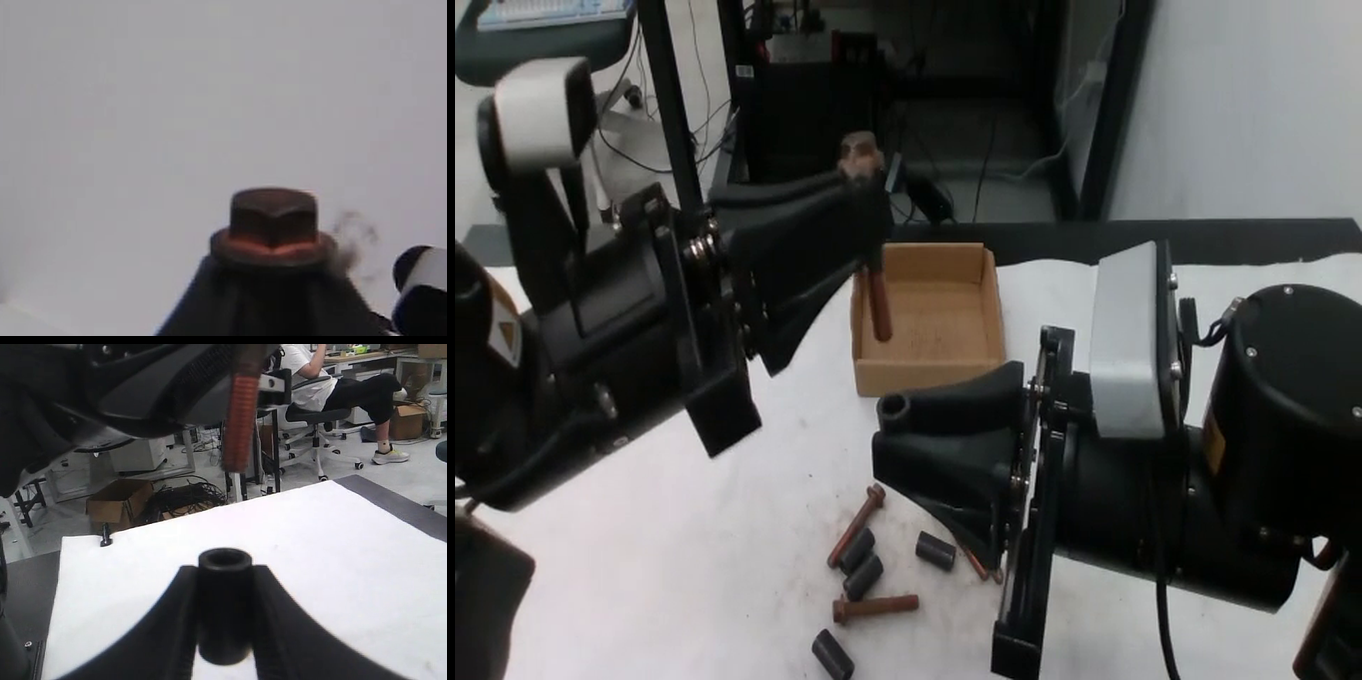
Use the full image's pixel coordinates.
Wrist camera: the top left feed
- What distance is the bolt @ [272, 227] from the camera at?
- 0.106 m.
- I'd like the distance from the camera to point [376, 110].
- 0.659 m.
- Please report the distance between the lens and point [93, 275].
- 0.818 m.
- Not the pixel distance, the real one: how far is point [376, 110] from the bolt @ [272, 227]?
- 0.573 m.
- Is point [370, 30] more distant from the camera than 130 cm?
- No.
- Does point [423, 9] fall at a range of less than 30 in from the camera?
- Yes.
